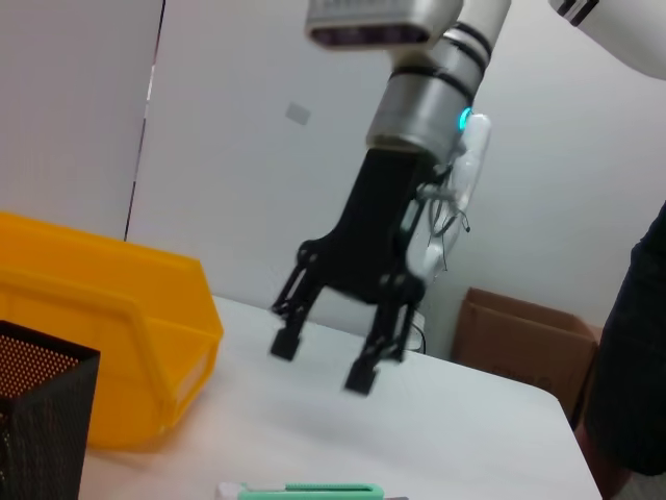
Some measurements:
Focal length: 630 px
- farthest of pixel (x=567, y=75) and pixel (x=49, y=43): Pixel (x=567, y=75).
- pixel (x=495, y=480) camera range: 0.54 m.
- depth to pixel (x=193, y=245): 0.86 m.
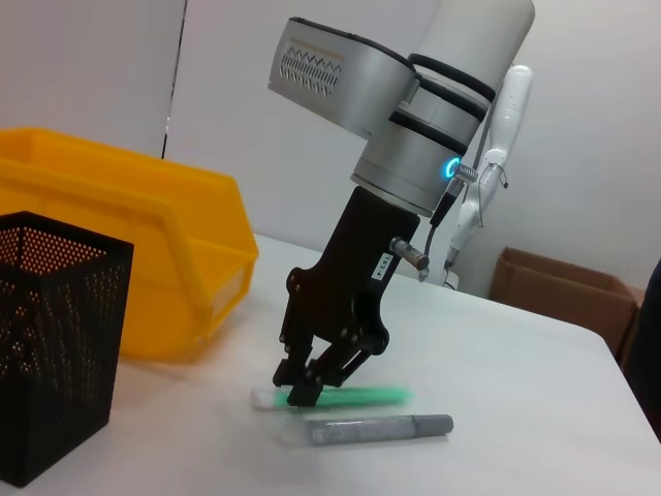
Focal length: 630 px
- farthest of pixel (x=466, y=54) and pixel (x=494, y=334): Pixel (x=494, y=334).
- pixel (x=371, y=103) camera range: 0.30 m.
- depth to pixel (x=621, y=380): 0.62 m.
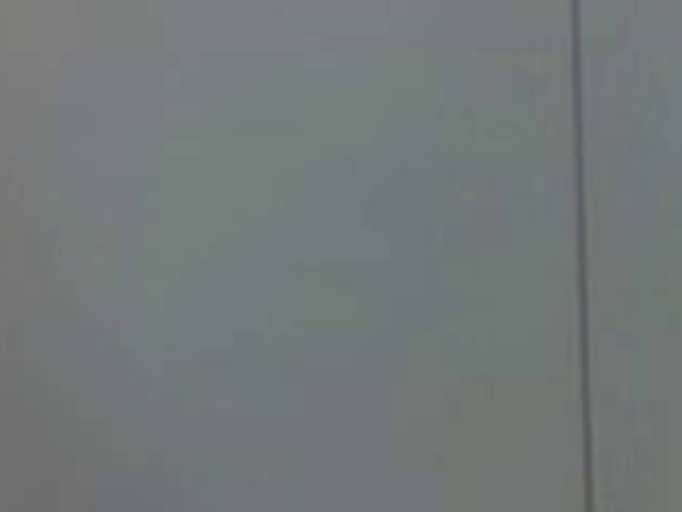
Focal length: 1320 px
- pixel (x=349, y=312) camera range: 0.54 m.
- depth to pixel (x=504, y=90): 0.61 m.
